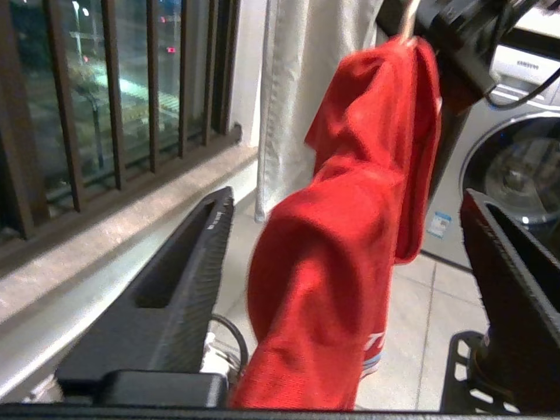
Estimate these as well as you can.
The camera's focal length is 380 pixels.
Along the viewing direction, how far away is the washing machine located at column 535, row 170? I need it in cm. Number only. 128.3
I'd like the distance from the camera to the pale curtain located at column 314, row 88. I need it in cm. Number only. 80.9
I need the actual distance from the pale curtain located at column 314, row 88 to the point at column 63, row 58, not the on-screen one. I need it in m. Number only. 0.488
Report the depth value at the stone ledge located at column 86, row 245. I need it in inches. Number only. 35.5
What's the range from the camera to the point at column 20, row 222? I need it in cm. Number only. 80.2
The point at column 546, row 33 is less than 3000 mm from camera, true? Yes
